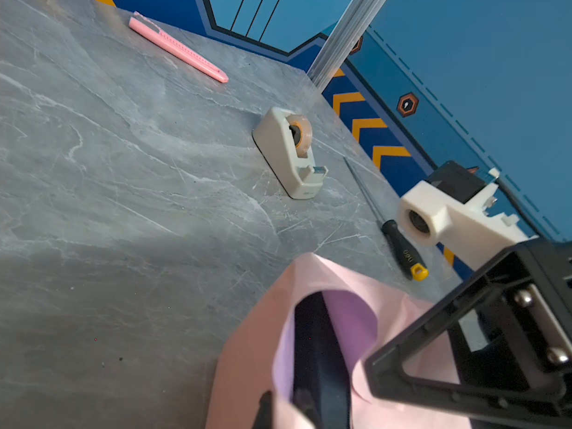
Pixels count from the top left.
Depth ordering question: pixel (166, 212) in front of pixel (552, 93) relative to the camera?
yes

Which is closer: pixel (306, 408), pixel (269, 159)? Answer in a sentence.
Pixel (306, 408) sits closer.

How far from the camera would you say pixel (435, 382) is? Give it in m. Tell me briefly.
Roughly 0.124 meters.

